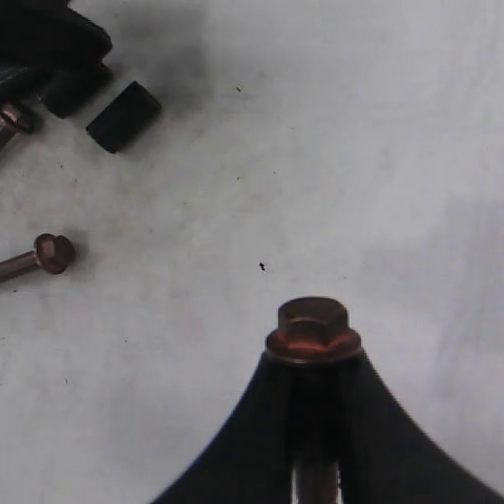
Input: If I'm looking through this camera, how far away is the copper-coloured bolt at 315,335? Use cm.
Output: The copper-coloured bolt at 315,335 sits 10.2 centimetres from the camera.
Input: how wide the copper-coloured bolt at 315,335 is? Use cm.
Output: A grasp on the copper-coloured bolt at 315,335 requires a jaw opening of about 1.7 centimetres.
